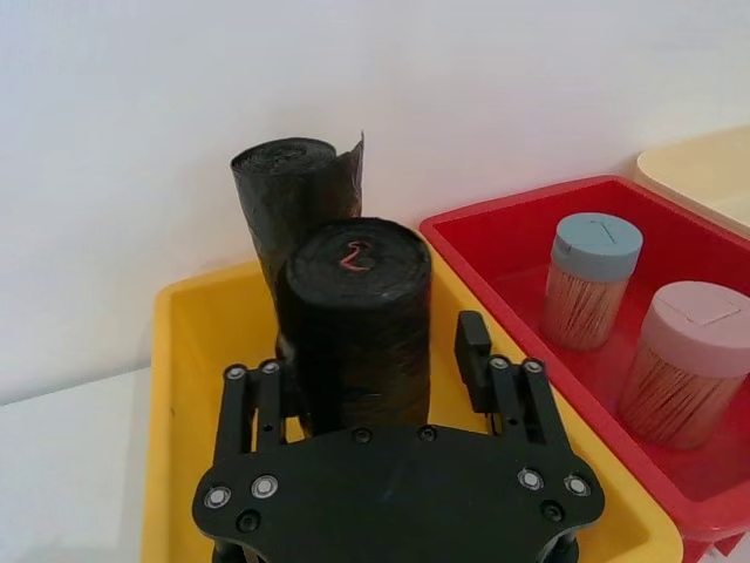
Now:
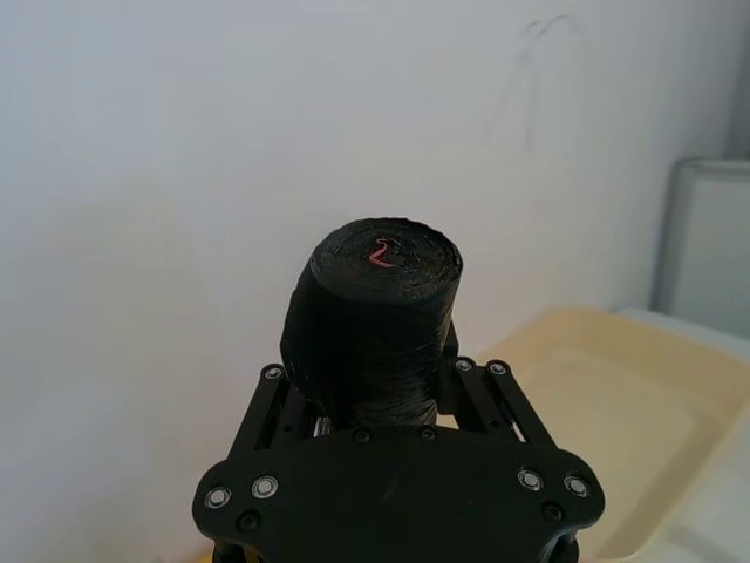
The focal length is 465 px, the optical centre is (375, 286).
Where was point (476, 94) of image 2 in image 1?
out of view
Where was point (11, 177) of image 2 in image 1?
out of view
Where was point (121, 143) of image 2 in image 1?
out of view
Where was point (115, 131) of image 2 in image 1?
out of view
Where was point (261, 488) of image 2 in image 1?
on the gripper
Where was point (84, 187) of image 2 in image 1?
out of view
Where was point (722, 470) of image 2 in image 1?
out of view
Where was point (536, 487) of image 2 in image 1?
on the gripper
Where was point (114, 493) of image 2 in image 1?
[293, 113]
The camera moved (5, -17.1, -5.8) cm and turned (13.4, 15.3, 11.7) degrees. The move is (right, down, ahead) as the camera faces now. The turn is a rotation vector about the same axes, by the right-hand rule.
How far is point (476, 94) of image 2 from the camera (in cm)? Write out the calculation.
Same point in image 1: out of view, so can't triangulate
Estimated depth: about 45.3 cm
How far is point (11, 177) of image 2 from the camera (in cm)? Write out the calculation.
Same point in image 1: out of view, so can't triangulate
Estimated depth: about 25.2 cm
